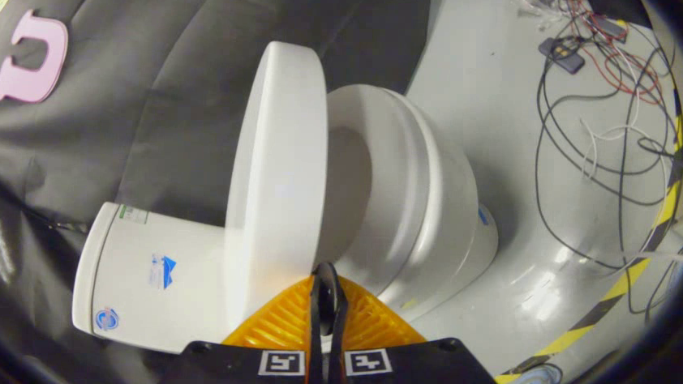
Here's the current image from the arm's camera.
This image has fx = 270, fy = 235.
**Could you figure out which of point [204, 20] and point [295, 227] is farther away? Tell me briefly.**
Point [204, 20].

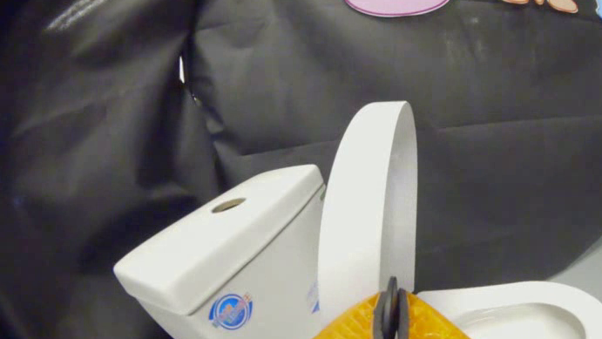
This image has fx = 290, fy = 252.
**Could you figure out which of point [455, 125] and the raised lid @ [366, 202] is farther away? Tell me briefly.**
Point [455, 125].

